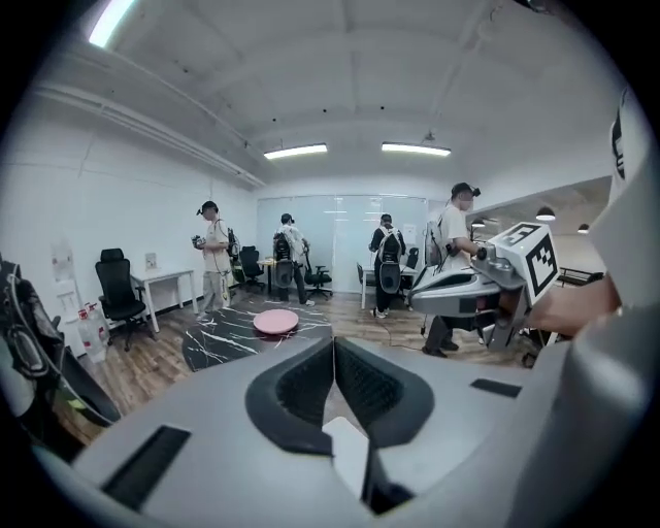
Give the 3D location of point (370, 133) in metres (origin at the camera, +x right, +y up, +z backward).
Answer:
(0.813, 2.710, -2.664)

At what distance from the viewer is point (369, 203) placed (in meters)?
3.43

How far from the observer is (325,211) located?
3586 mm

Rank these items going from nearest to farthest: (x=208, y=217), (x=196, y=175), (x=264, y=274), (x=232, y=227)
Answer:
(x=208, y=217), (x=196, y=175), (x=232, y=227), (x=264, y=274)

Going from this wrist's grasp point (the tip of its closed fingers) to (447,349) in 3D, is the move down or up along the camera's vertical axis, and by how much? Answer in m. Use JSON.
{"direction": "down", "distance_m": 0.964}

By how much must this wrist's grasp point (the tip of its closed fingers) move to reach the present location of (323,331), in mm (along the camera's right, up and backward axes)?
(-54, -316, -684)

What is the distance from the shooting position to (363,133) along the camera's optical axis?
8.835 ft

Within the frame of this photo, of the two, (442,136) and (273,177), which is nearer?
(442,136)

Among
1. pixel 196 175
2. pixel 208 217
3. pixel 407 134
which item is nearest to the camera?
pixel 208 217

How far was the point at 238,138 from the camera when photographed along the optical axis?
249.9 cm

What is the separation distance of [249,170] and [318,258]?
111.76 inches

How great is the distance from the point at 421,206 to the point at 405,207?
1.267 feet

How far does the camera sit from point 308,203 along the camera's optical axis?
11.865ft

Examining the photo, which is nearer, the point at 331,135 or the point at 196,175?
the point at 196,175

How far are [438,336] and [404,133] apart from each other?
11.953 feet

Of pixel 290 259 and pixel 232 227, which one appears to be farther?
pixel 232 227

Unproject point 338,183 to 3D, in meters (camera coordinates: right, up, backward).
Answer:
(0.164, 1.895, -3.460)

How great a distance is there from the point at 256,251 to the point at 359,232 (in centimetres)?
265.9

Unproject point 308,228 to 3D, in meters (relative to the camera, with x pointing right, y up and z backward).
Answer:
(-0.554, 0.830, -3.683)

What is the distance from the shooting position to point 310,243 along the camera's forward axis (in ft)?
12.19

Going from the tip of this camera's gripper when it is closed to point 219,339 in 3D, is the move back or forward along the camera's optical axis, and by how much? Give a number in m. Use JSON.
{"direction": "forward", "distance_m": 0.493}

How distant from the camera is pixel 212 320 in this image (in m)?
0.76

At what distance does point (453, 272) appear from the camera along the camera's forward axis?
0.20 metres

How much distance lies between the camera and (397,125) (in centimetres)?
229.3

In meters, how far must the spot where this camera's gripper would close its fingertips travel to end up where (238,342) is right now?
0.74

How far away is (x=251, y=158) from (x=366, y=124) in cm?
285.0

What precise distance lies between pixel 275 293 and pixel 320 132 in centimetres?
361.9
